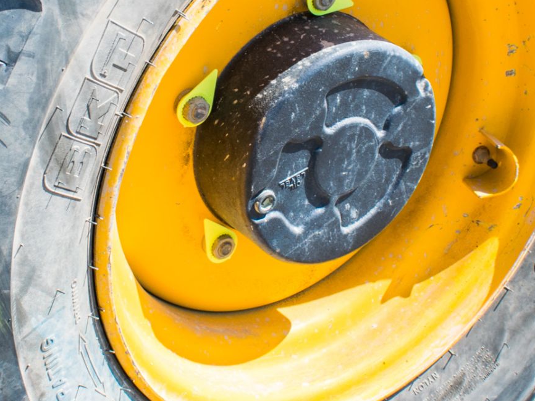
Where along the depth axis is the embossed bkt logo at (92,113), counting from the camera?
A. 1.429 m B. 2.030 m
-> A. 1.429 m
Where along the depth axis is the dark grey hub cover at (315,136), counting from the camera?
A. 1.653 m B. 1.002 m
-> A. 1.653 m
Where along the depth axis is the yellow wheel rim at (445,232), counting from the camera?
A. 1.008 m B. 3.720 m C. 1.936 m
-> C. 1.936 m
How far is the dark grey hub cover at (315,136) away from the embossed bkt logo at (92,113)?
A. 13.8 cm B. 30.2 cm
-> B. 30.2 cm
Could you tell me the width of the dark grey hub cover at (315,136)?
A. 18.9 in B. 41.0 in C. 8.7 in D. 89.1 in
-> C. 8.7 in
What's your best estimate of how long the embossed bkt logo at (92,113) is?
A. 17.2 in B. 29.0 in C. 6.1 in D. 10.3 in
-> C. 6.1 in
